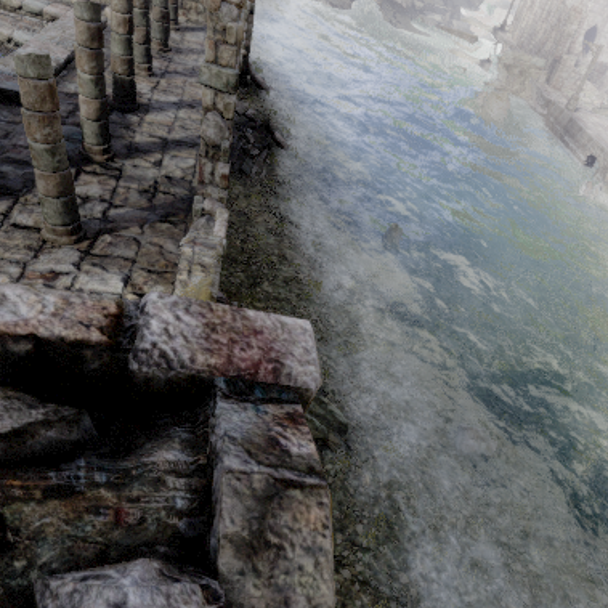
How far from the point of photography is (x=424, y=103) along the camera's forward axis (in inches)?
1569

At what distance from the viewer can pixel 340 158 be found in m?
26.6

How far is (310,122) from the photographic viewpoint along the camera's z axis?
95.1 ft

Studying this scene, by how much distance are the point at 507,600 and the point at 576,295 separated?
15.4 m

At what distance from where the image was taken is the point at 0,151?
1329 cm

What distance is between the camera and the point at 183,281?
873cm

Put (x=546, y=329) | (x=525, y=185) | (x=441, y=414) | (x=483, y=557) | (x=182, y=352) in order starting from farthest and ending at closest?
(x=525, y=185)
(x=546, y=329)
(x=441, y=414)
(x=483, y=557)
(x=182, y=352)

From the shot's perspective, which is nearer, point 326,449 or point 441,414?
point 326,449

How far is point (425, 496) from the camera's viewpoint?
36.2 feet

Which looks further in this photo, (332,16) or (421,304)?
(332,16)

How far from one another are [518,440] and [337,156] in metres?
17.7

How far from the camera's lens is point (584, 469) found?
1303 cm

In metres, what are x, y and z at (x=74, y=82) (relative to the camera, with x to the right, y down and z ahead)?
(-6.75, -6.57, 17.65)

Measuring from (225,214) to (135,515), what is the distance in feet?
33.0

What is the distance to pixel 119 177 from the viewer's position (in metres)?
13.5

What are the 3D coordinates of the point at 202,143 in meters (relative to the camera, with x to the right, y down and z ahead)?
(-2.05, -3.36, 11.92)

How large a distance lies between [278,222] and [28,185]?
8.24m

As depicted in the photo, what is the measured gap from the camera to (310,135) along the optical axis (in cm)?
2735

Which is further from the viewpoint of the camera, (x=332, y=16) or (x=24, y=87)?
(x=332, y=16)

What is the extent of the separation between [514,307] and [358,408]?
32.7 feet

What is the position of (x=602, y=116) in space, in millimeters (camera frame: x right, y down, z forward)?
(25612, -15942, 42457)

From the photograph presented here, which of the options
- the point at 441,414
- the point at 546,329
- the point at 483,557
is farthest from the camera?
the point at 546,329

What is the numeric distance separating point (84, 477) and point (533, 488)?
43.6 feet
